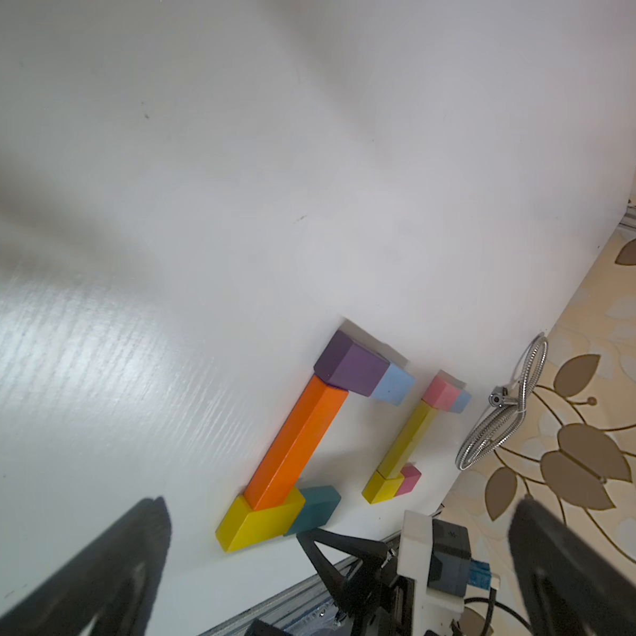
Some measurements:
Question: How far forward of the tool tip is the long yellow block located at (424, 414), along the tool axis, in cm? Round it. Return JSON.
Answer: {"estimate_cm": 23}

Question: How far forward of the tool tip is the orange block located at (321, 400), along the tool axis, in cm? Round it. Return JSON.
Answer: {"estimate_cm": 12}

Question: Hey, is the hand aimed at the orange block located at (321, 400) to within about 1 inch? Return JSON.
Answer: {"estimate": false}

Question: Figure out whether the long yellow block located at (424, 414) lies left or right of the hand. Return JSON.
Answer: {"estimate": "right"}

